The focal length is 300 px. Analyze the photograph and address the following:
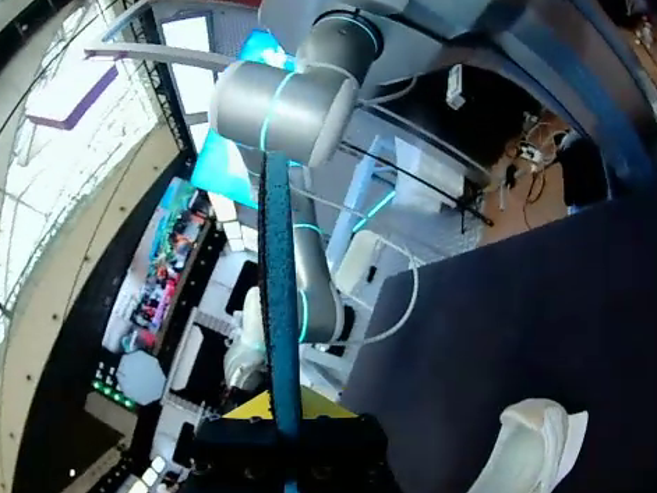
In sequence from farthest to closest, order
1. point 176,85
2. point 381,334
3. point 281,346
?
1. point 176,85
2. point 381,334
3. point 281,346

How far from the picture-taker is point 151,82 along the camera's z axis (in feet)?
12.238

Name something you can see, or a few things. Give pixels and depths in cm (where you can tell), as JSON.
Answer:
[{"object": "shoe", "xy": [519, 481]}, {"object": "insole", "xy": [279, 282], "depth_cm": 7.5}]

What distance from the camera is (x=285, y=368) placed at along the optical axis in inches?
2.93

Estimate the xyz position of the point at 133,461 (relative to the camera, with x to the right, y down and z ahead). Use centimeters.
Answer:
(-418.2, 468.8, 408.6)

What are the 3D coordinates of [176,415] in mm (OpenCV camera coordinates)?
(-3174, 3581, 4901)

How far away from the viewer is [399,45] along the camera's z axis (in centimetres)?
43.3

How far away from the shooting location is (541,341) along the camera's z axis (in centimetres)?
33.2

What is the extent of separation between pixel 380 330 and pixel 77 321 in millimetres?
5774

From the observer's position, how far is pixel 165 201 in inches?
225.52

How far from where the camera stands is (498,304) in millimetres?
466

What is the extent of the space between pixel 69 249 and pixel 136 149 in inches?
95.13

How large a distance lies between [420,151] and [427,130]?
0.734 feet

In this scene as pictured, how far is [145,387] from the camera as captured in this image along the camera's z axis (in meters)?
3.731

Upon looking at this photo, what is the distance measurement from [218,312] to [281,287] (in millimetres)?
6271

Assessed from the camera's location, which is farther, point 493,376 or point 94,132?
point 94,132

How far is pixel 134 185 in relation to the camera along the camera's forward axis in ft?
15.971

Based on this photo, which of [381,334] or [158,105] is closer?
[381,334]
